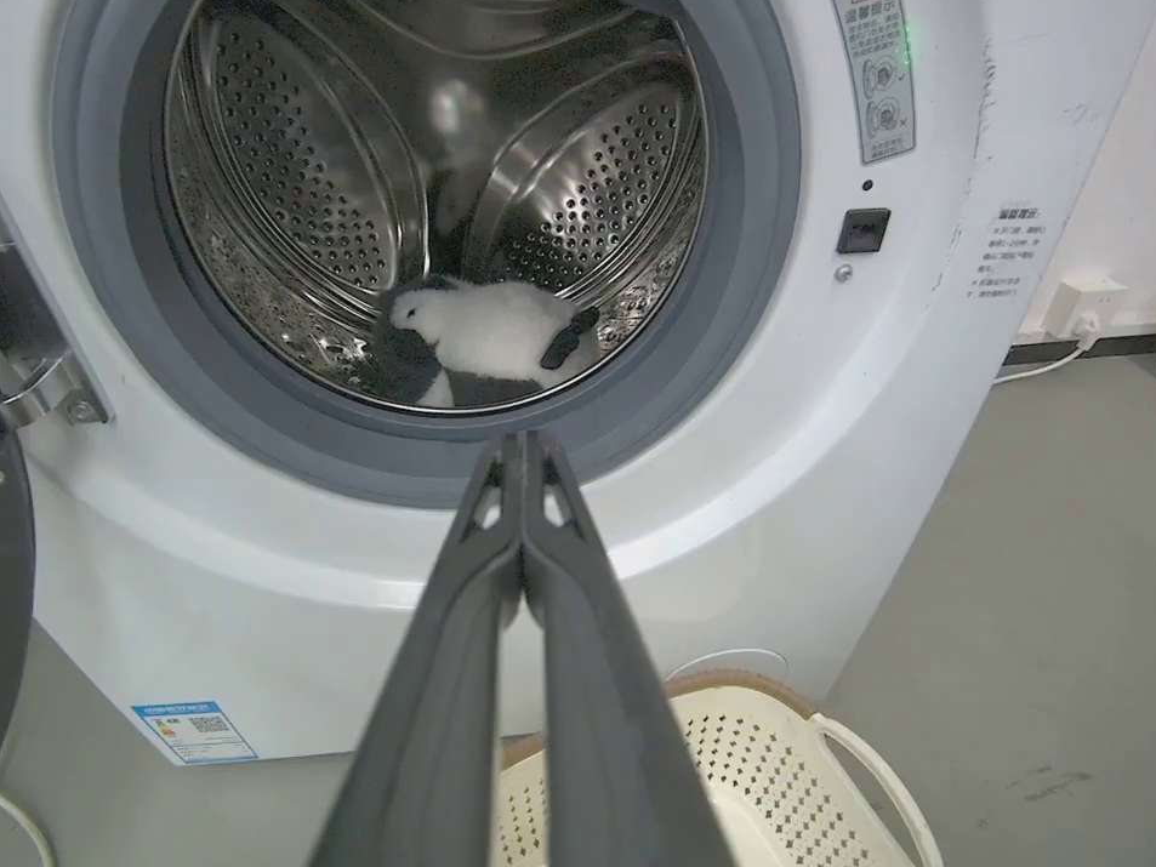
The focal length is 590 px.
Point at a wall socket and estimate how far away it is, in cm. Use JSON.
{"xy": [1089, 292], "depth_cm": 89.8}
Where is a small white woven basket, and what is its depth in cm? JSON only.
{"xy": [792, 810], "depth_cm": 45.8}
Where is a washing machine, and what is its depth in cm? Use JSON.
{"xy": [161, 171], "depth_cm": 28.7}
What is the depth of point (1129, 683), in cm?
56.9
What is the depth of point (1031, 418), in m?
0.896
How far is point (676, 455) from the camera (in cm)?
37.1
